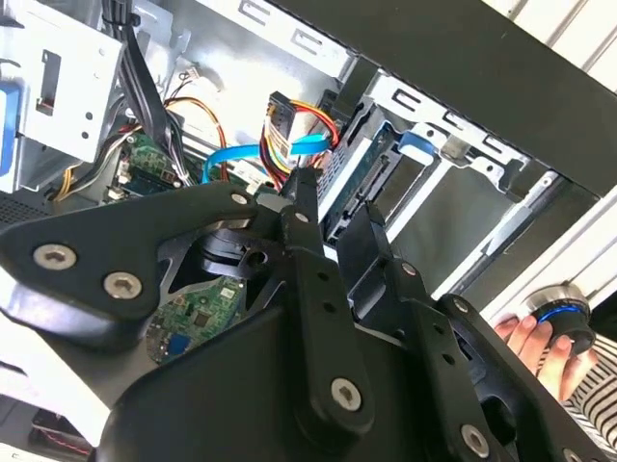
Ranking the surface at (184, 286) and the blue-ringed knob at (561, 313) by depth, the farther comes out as the blue-ringed knob at (561, 313).
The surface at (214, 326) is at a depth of 17.7 in.
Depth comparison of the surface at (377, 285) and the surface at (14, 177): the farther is the surface at (14, 177).
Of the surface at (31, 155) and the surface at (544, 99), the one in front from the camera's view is the surface at (544, 99).
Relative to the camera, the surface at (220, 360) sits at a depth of 2.6 in.
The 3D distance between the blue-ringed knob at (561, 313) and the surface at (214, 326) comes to 15.2 in.
